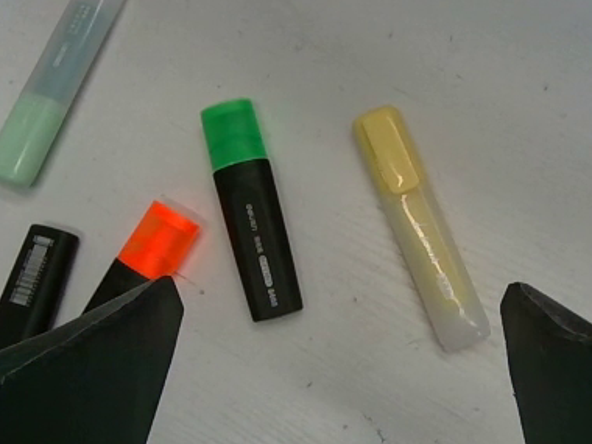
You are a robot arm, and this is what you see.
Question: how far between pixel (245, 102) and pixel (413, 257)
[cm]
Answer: 11.0 centimeters

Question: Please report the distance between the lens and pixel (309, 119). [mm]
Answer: 305 millimeters

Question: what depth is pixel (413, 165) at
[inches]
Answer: 10.8 inches

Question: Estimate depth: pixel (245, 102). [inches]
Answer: 11.7 inches

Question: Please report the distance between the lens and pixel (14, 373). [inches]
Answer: 3.6 inches

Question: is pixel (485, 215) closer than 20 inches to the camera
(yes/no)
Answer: Yes

